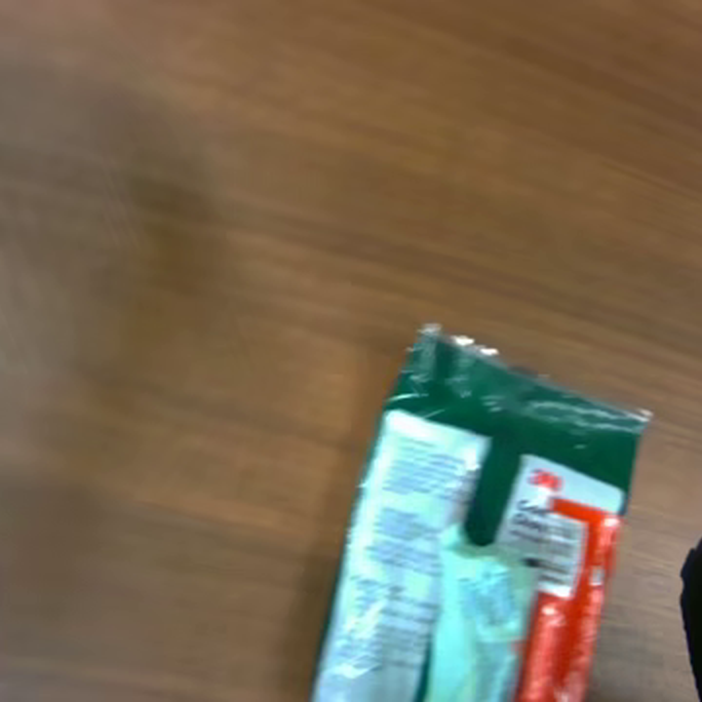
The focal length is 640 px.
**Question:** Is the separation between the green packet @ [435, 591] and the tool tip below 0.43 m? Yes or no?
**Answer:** yes

